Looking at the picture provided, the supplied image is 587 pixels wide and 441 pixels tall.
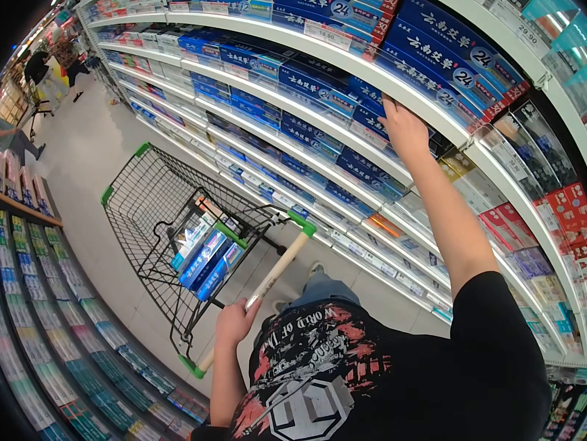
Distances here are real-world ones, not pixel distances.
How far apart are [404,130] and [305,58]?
33.3 centimetres

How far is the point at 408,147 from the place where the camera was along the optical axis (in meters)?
0.37

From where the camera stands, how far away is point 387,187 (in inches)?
26.00

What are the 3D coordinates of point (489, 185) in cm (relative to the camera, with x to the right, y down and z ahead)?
(44.4, -8.5, 36.7)

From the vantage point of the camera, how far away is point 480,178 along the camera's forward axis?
14.74 inches

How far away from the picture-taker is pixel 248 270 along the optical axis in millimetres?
1389

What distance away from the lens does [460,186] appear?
1.432 feet

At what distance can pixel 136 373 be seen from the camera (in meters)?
0.89

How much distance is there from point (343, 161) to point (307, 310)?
46.1cm

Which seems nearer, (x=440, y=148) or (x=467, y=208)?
(x=467, y=208)

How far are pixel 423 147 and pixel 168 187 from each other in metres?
1.14

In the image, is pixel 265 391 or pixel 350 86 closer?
pixel 265 391

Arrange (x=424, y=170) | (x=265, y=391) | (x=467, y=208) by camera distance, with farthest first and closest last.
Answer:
(x=424, y=170) → (x=467, y=208) → (x=265, y=391)

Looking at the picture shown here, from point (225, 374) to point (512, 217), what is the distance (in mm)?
781

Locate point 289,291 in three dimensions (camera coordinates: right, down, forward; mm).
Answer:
(-26, 446, 1376)

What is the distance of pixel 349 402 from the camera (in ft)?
0.63

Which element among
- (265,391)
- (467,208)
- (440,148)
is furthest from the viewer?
(440,148)

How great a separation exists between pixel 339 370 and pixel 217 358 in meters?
0.31

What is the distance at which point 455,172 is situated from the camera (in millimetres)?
417

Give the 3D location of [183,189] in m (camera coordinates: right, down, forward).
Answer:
(-0.569, -0.164, 1.065)

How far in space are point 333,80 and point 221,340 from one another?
664 mm

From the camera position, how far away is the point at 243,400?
0.24m
